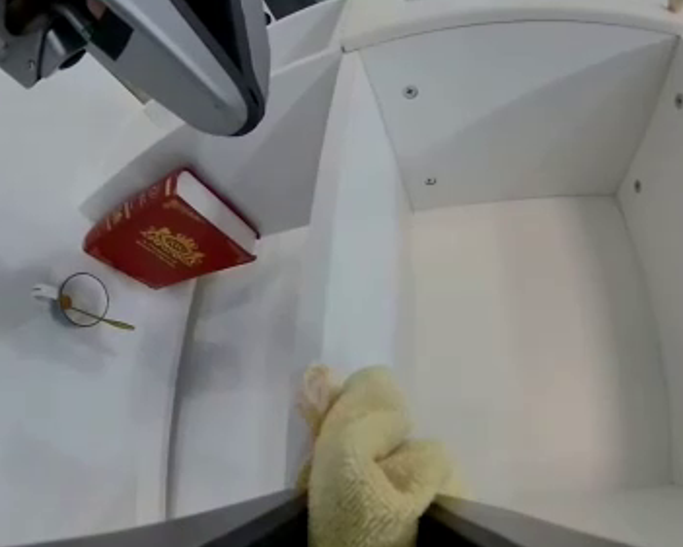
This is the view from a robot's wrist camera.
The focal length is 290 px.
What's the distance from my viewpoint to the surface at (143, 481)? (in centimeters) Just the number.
40

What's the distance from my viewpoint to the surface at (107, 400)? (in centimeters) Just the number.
41

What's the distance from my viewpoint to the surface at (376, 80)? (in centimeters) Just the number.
28

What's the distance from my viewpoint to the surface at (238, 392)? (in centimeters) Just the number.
43

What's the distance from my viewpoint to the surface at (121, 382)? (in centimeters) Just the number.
45

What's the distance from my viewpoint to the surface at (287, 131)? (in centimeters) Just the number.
34

